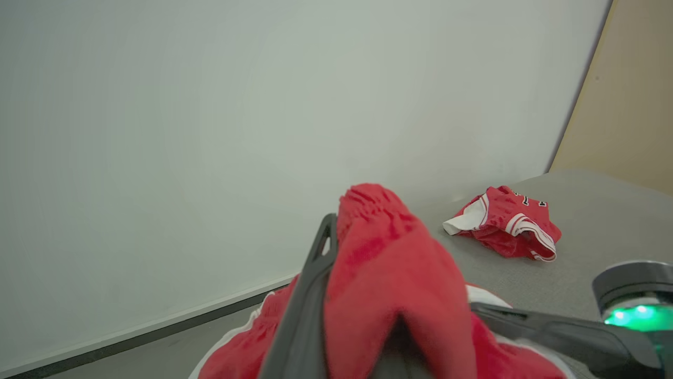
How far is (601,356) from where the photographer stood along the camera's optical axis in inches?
3.97

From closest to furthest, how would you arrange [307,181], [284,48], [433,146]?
[284,48]
[307,181]
[433,146]

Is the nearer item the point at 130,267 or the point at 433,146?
the point at 130,267

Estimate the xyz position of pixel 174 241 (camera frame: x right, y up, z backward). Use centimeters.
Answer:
(-39.0, -10.0, -61.1)

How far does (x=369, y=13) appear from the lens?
61.5 centimetres

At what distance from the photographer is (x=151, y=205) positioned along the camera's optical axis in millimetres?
555

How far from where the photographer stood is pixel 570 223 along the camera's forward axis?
0.596 m

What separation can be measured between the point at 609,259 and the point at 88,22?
1.042 metres

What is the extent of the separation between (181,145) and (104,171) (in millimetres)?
149

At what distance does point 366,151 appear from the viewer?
78.5cm

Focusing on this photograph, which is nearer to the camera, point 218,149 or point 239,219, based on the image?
point 218,149

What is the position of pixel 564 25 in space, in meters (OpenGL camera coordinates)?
(0.949, 0.728, -1.007)

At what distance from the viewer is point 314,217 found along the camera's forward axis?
78.8 centimetres

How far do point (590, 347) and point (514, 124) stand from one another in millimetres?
1301

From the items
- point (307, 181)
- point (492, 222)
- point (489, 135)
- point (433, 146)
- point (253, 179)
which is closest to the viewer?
point (492, 222)

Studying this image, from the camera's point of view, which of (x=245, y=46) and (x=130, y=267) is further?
(x=130, y=267)

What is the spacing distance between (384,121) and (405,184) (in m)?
0.265

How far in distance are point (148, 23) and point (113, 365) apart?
0.786m

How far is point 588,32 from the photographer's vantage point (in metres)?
1.118

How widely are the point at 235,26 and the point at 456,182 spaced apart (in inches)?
37.71

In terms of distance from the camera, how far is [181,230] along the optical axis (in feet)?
1.999

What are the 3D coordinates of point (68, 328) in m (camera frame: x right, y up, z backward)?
(-0.626, -0.299, -0.562)

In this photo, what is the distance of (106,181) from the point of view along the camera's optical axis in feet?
1.633
